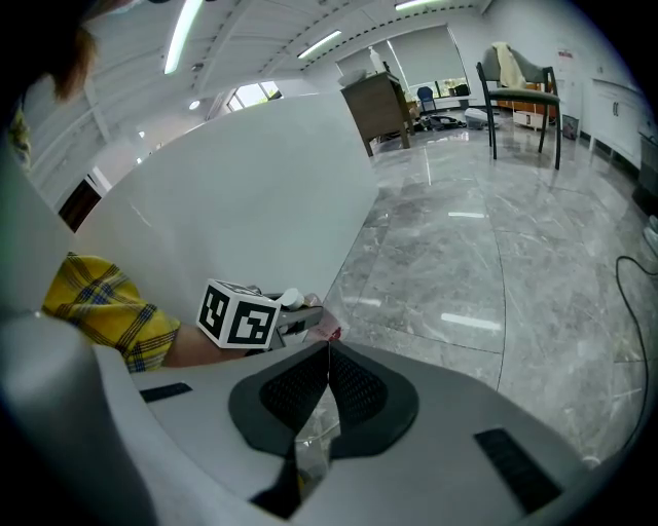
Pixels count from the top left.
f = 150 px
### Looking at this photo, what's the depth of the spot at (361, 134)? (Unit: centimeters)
127.9 cm

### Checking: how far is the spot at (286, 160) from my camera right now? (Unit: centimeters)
34.7 cm

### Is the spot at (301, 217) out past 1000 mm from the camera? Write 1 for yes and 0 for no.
0

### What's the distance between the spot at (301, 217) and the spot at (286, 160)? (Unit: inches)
6.1 in

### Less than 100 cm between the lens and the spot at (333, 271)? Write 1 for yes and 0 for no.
1

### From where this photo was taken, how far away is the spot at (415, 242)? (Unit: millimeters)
496 mm

